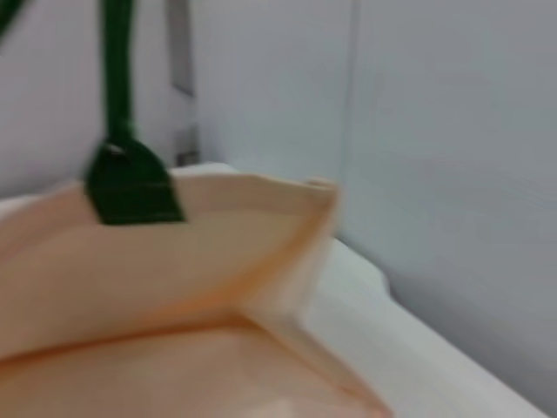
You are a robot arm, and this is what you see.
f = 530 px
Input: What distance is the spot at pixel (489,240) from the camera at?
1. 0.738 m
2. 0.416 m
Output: 2
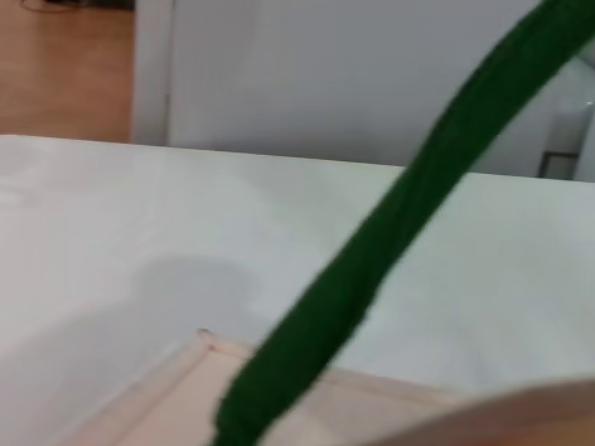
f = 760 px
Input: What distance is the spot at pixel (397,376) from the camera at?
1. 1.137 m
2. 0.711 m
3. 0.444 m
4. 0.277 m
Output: 3
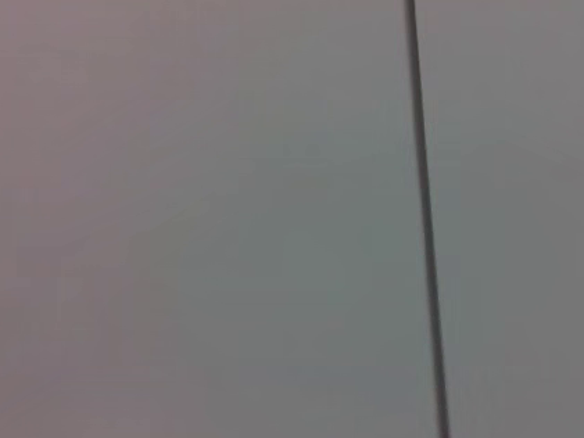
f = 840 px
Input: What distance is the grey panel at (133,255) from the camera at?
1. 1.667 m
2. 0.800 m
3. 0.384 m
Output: 3
